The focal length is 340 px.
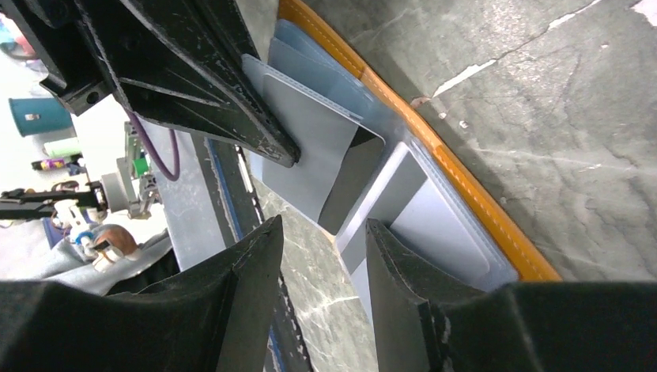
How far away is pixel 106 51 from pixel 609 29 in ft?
0.523

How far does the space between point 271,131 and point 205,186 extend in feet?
0.914

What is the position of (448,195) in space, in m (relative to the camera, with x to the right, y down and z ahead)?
(0.043, 0.003, 0.123)

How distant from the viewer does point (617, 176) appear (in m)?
0.085

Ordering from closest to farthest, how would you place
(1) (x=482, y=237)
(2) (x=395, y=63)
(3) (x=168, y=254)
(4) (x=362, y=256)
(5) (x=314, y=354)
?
(1) (x=482, y=237), (2) (x=395, y=63), (4) (x=362, y=256), (5) (x=314, y=354), (3) (x=168, y=254)

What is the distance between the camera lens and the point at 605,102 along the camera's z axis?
8.3cm

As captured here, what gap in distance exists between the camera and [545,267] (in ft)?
0.338

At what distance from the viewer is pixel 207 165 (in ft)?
1.201

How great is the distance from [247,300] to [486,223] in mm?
81

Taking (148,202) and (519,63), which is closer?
(519,63)

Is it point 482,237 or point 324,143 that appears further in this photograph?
point 324,143

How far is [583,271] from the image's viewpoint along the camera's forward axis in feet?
0.318

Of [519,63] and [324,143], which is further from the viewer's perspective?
[324,143]

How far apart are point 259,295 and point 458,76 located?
0.096 m

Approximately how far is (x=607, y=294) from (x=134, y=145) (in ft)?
2.949

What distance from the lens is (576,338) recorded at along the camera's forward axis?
0.097 feet

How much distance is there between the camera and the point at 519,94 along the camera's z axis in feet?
0.328

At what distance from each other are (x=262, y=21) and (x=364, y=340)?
203 mm

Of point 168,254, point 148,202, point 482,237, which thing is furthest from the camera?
point 168,254

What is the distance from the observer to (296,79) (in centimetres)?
14.7

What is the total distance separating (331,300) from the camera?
0.225 m

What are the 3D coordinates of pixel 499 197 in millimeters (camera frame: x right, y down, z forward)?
(57, 4, 113)

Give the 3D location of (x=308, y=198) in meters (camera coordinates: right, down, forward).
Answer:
(-0.010, 0.006, 0.180)
